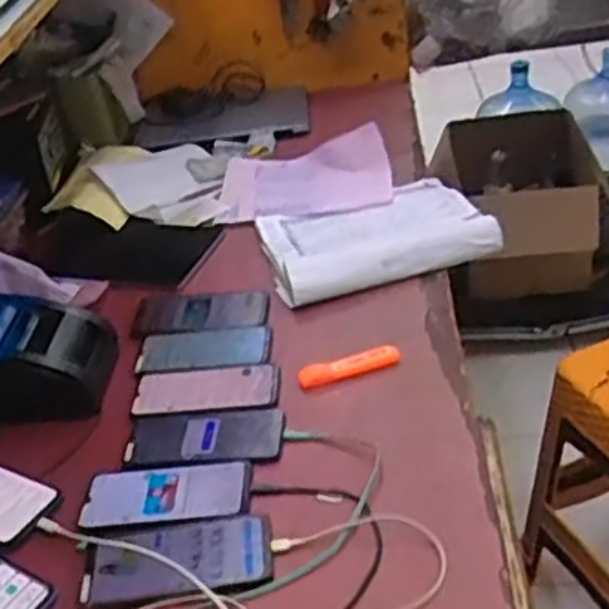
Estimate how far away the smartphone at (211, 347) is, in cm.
106.1
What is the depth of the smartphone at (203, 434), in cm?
92.0
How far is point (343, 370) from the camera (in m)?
0.989
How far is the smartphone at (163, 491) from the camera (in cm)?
86.1
